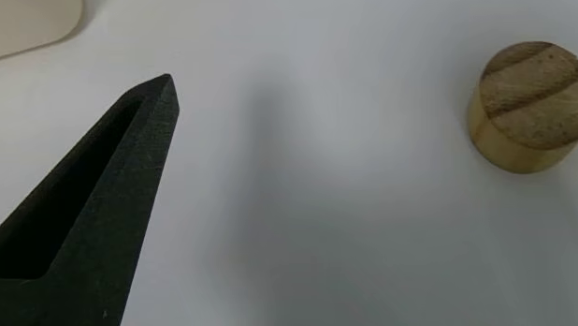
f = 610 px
- Depth comparison between the cylinder and point <482, 37>: which is farther? Write "unknown" for anything that's not in the picture.
- Point <482, 37>.
- Where along the depth axis is point <178, 86>, counting from the camera? No need to be exact.
- 0.19 metres.
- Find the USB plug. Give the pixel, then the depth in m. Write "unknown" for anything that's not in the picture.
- unknown
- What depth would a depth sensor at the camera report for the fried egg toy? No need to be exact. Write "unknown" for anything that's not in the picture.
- unknown
